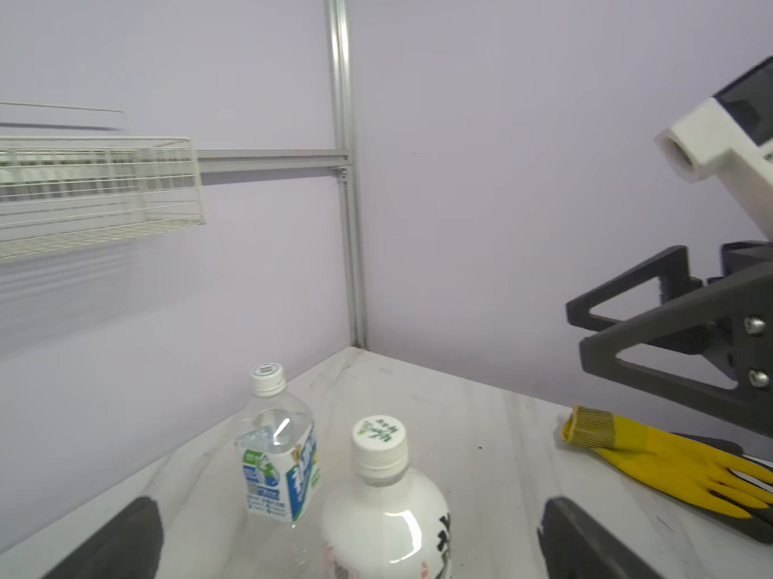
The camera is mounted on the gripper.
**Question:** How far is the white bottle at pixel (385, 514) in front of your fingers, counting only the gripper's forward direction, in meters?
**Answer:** 0.069 m

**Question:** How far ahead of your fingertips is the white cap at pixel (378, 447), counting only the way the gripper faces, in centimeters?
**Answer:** 8.2 cm

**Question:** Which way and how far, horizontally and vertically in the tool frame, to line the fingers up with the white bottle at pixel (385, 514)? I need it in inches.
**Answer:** 0.6 in right, then 3.7 in down

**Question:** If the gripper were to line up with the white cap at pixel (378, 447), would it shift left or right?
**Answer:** right

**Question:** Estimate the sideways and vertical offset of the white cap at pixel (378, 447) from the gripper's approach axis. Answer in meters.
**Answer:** 0.011 m right, then 0.064 m down

